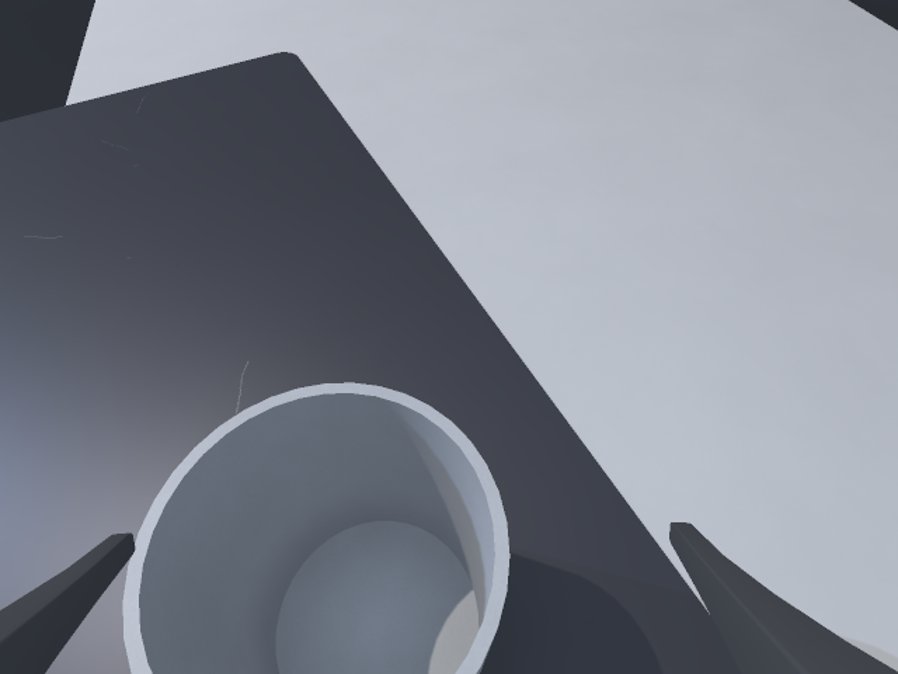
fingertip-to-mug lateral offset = Left 4.0 cm
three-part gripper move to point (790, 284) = Right 19.4 cm; up 1.5 cm; forward 20.0 cm
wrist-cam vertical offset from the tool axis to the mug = Down 7.0 cm
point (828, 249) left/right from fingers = Right 22.5 cm
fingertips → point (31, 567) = 19.4 cm
